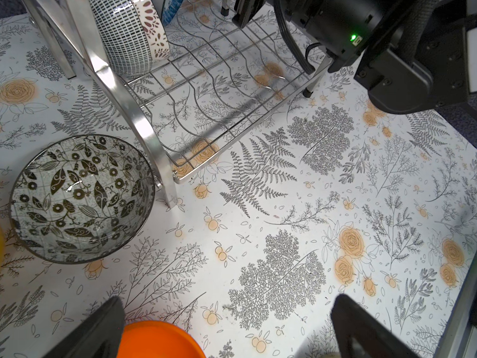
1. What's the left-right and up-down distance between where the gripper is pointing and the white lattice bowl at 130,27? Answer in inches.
It needs 3.7 inches to the left and 4.8 inches up.
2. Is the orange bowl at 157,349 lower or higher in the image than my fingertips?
The orange bowl at 157,349 is lower in the image.
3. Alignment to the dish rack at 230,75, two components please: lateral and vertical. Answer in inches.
Translate 0.3 inches to the right and 3.0 inches up.
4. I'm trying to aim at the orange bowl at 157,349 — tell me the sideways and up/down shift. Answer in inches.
The move is 2.5 inches to the left and 5.1 inches down.
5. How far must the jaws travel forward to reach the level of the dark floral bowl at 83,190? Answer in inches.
That'd be 5.9 inches.
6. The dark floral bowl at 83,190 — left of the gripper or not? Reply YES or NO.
YES
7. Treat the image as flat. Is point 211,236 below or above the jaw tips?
Point 211,236 appears above the jaw tips in the image.
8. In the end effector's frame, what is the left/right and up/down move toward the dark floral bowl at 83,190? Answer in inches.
In the end effector's frame, pointing the fingers straight at the dark floral bowl at 83,190 calls for a shift of 6.3 inches to the left and 1.1 inches down.
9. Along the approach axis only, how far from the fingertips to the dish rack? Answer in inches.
14.0 inches in the pointing direction.
